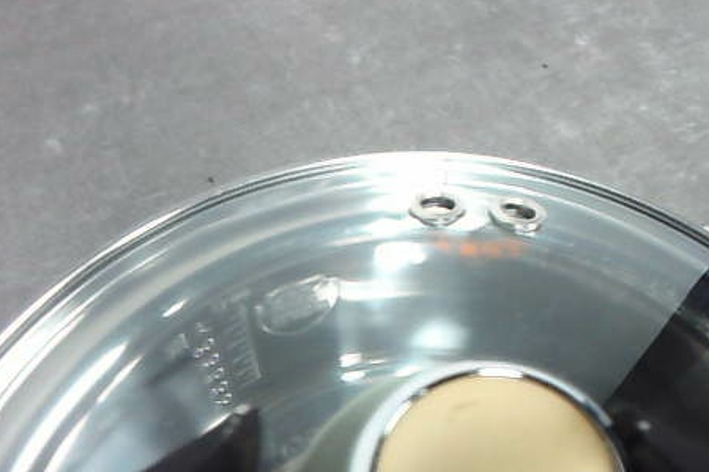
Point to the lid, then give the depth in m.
312,329, 0.210 m
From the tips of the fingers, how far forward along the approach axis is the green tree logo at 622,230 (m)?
No green tree logo in view
